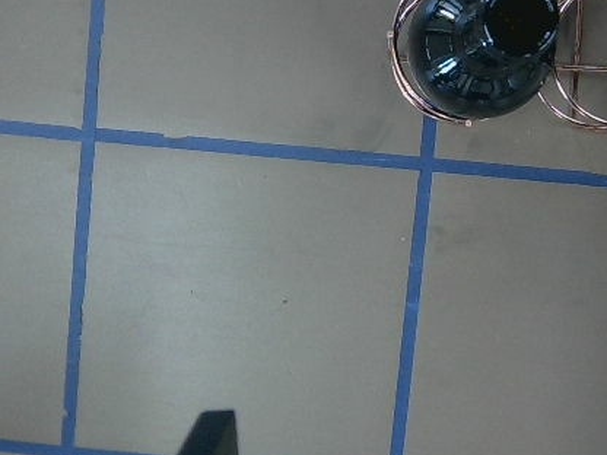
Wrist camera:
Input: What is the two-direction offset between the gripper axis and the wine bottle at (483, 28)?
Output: 2.0 centimetres right, then 10.1 centimetres up
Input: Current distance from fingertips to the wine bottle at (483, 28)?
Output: 12.9 centimetres
